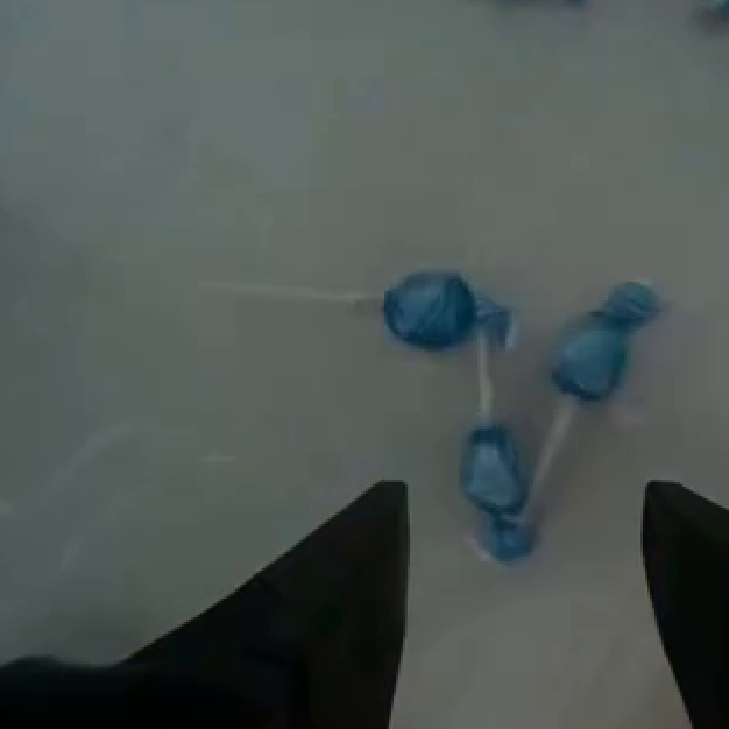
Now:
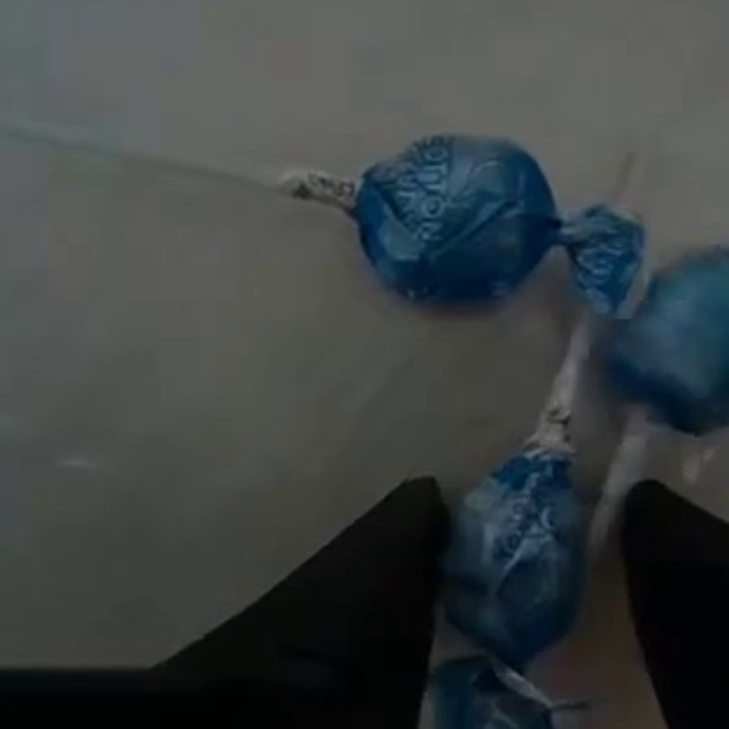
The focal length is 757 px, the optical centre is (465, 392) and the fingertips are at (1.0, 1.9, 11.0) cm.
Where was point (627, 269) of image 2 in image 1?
[506, 328]
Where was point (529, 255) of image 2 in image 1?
[461, 326]
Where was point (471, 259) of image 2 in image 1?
[436, 330]
